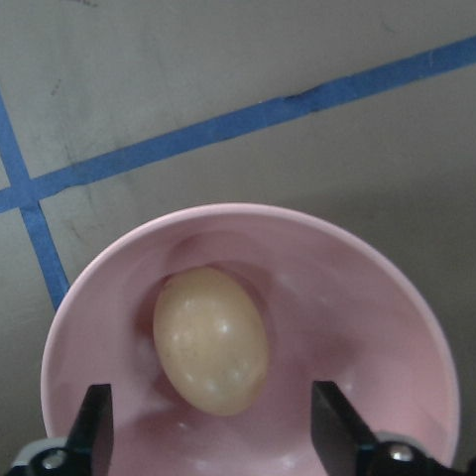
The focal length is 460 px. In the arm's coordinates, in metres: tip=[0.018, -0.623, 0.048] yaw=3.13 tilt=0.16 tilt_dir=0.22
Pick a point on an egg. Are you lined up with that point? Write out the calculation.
Egg: at (209, 332)
Where the gripper would land: (211, 389)
Offset right in the image ≈ -0.001 m
Offset up in the image ≈ 0.021 m
Image right, in the arm's axes = (cos(yaw), sin(yaw)) = (cos(3.13), sin(3.13)) = (-1.000, 0.012)
Image up, in the arm's axes = (-sin(yaw), cos(yaw)) = (-0.012, -1.000)
Move = offset right × image right + offset up × image up = -0.001 × (-1.000, 0.012) + 0.021 × (-0.012, -1.000) = (0.001, -0.021) m
Target = tip + move = (0.018, -0.623) + (0.001, -0.021) = (0.019, -0.644) m
Length of the move = √(0.001² + (-0.021)²) = 0.021 m
Lined up (within 0.02 m)? 0.021 ≥ 0.02, so no
